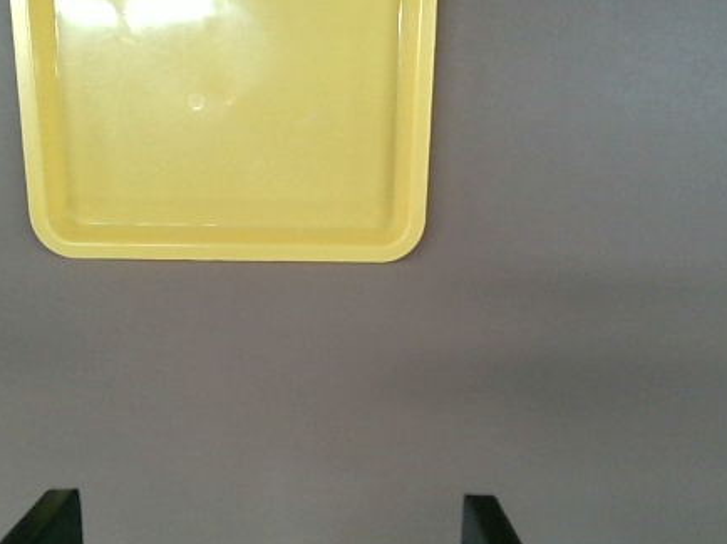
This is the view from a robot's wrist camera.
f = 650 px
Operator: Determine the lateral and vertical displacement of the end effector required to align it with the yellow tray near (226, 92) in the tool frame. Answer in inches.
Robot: left: 2.6 in, then up: 6.5 in
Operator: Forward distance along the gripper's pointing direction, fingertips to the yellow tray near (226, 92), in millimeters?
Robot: 409 mm
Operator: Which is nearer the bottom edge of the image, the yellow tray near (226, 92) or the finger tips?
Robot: the finger tips
